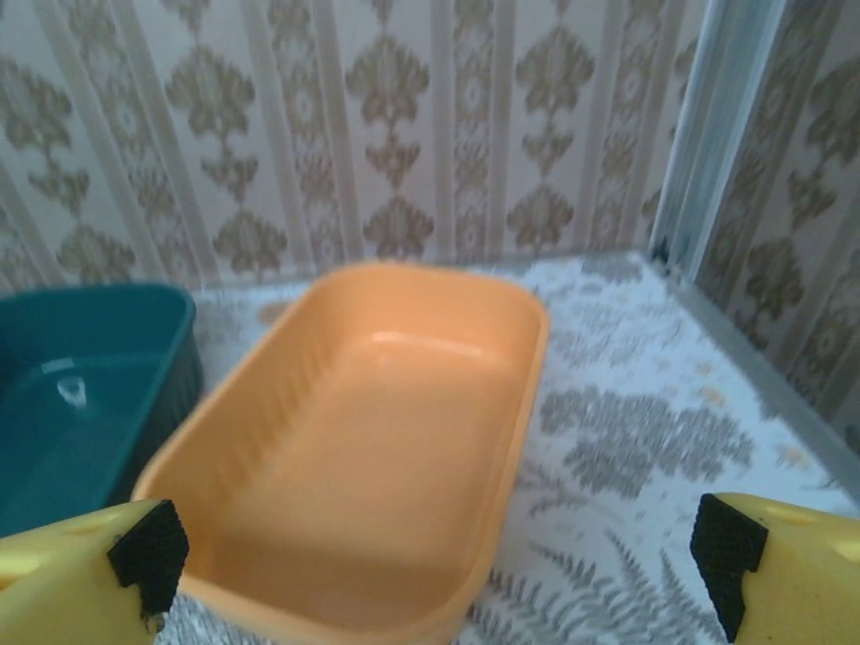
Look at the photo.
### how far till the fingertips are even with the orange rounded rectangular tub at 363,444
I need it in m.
0.197 m.

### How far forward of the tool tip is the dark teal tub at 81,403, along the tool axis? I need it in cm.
23.7 cm.

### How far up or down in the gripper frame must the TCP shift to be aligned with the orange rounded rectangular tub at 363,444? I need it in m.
Down by 0.137 m.

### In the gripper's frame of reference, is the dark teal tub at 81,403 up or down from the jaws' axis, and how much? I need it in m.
Down by 0.134 m.

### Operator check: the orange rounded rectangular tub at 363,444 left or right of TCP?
Left.

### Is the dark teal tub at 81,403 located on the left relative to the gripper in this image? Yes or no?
Yes.

